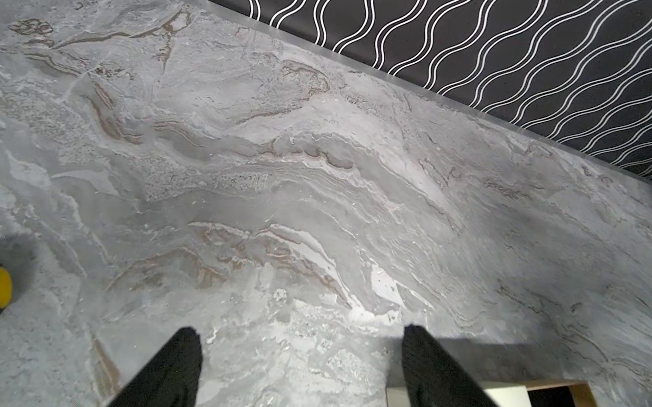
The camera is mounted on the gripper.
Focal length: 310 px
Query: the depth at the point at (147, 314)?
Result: Maybe 6.9 in.
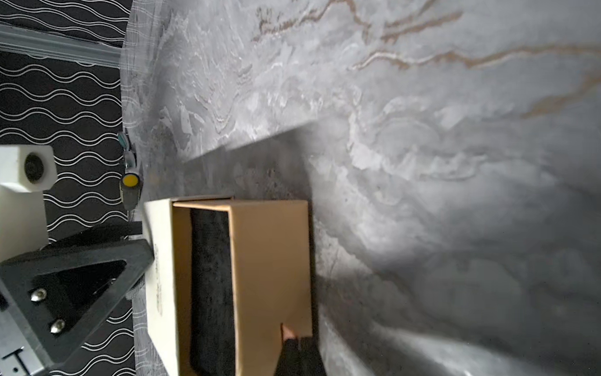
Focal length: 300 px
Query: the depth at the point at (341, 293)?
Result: Maybe 4.0 in.
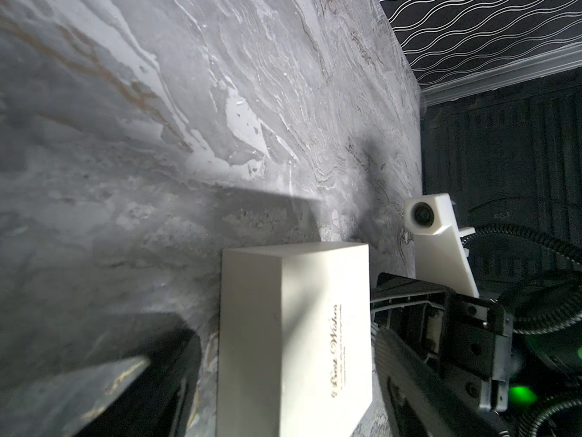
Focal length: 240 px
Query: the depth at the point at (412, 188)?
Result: Maybe 17.9 in.
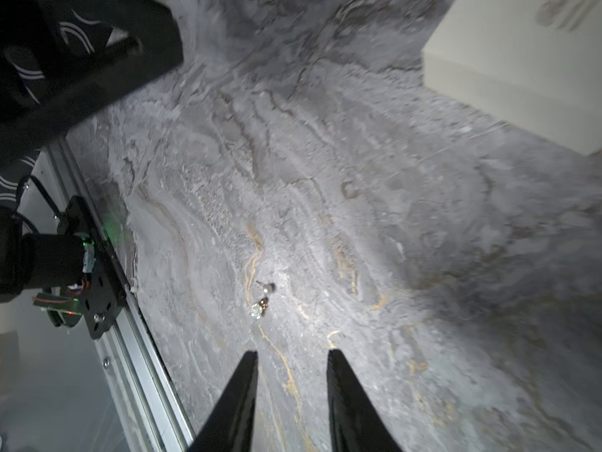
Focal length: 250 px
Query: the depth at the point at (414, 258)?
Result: Maybe 6.4 in.
